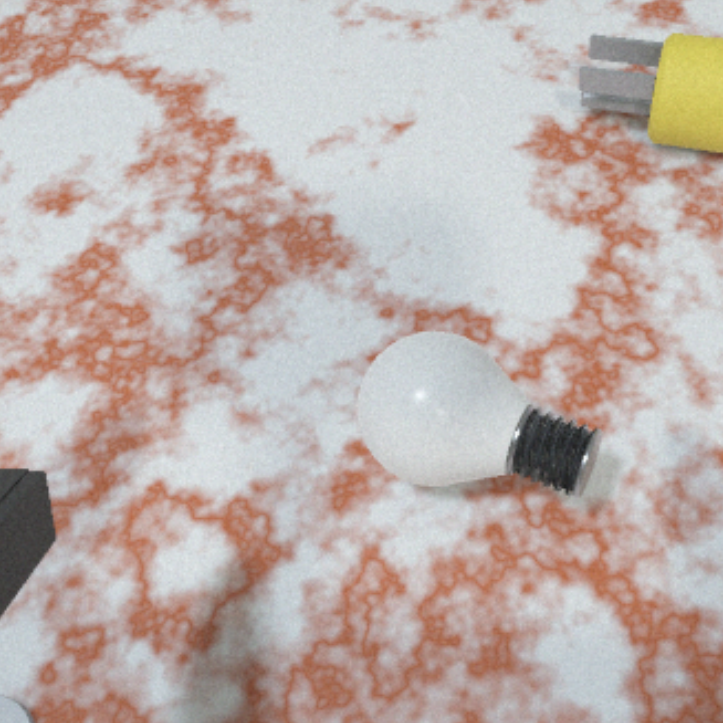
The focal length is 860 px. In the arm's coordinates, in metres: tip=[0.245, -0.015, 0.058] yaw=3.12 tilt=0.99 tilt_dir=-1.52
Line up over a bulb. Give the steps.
Bulb: at (465, 418)
Where the gripper would land if it went straight down: (454, 616)
Offset right in the image ≈ 0.003 m
Offset up in the image ≈ 0.027 m
Image right, in the arm's axes = (cos(yaw), sin(yaw)) = (cos(3.12), sin(3.12)) = (-1.000, 0.022)
Image up, in the arm's axes = (-sin(yaw), cos(yaw)) = (-0.022, -1.000)
Move = offset right × image right + offset up × image up = 0.003 × (-1.000, 0.022) + 0.027 × (-0.022, -1.000) = (-0.004, -0.027) m
New position = tip + move = (0.245, -0.015) + (-0.004, -0.027) = (0.241, -0.042) m
Length of the move = √((-0.004)² + (-0.027)²) = 0.027 m
Already lined up (within 0.02 m)? 0.027 ≥ 0.02, so no
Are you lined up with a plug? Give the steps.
Plug: at (684, 87)
Where the gripper would land if it went straight down: (454, 616)
Offset right in the image ≈ 0.056 m
Offset up in the image ≈ 0.115 m
Image right, in the arm's axes = (cos(yaw), sin(yaw)) = (cos(3.12), sin(3.12)) = (-1.000, 0.022)
Image up, in the arm's axes = (-sin(yaw), cos(yaw)) = (-0.022, -1.000)
Move = offset right × image right + offset up × image up = 0.056 × (-1.000, 0.022) + 0.115 × (-0.022, -1.000) = (-0.059, -0.114) m
New position = tip + move = (0.245, -0.015) + (-0.059, -0.114) = (0.186, -0.129) m
Length of the move = √((-0.059)² + (-0.114)²) = 0.128 m
Lined up (within 0.02 m)? 0.128 ≥ 0.02, so no
